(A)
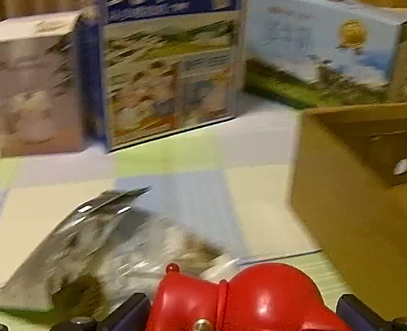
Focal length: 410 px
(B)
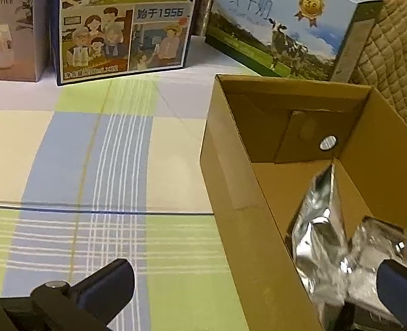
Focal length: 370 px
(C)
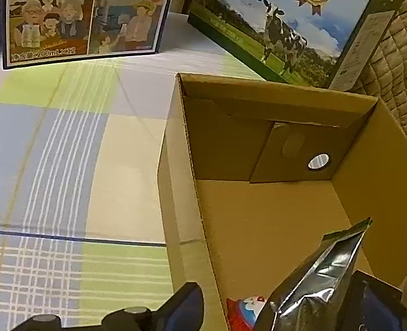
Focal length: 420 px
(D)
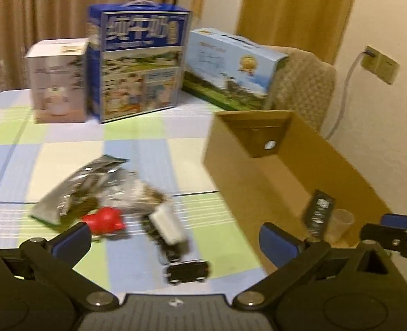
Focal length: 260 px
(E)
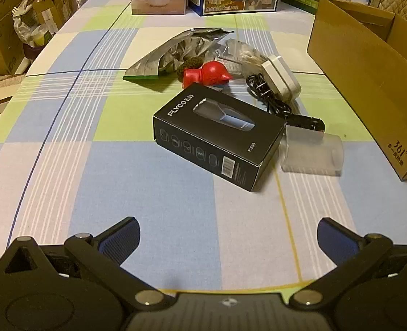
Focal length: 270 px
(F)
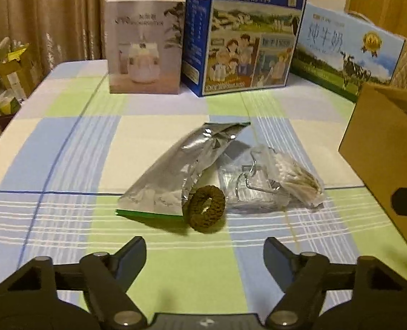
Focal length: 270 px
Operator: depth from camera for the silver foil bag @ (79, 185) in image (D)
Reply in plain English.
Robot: Along the camera's viewing axis, the silver foil bag @ (79, 185) in image (D) is 38.5 cm out.
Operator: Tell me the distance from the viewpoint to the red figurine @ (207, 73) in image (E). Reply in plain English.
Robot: Measured from the camera, the red figurine @ (207, 73) in image (E) is 36.5 cm away.
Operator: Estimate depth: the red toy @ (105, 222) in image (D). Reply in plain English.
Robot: From the lens, the red toy @ (105, 222) in image (D) is about 36.0 cm away.
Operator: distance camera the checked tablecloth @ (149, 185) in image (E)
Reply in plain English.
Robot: Relative to the camera, the checked tablecloth @ (149, 185) in image (E) sits at a depth of 28.5 cm.
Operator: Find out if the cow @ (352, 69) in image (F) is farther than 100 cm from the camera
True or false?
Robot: false
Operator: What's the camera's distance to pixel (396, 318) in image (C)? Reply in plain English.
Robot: As far as I can tell, pixel (396, 318) in image (C) is 9.1 cm from the camera.
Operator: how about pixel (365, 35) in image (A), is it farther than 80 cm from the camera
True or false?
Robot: false
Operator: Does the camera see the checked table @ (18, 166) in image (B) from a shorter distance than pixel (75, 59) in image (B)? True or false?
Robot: true
